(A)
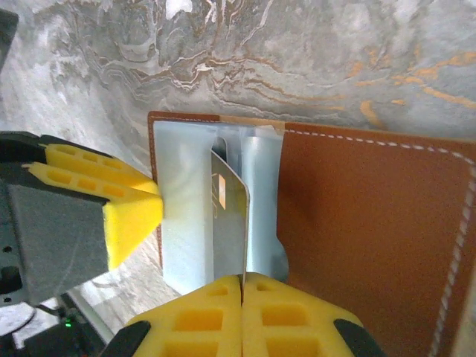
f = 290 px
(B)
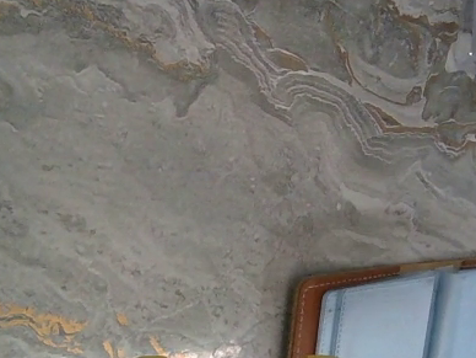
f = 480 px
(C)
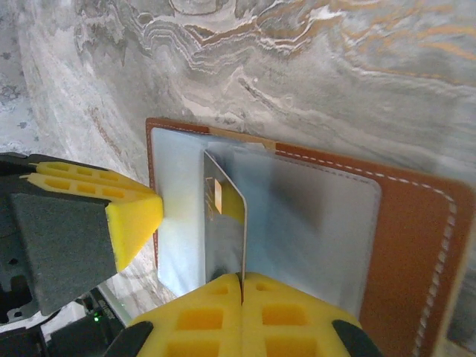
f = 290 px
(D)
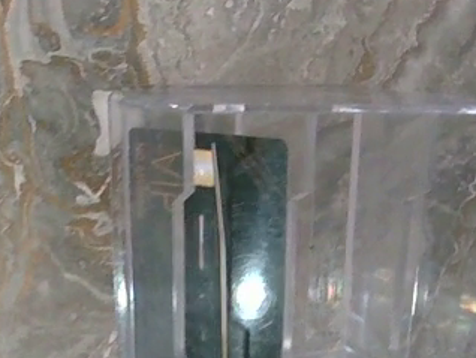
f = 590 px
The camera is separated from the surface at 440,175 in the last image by 23 cm.
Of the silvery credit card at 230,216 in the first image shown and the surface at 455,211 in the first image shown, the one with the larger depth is the silvery credit card at 230,216 in the first image shown.
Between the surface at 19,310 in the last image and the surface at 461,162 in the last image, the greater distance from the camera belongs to the surface at 461,162 in the last image.
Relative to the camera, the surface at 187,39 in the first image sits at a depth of 14 cm.
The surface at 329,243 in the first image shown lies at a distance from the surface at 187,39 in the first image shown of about 11 cm.
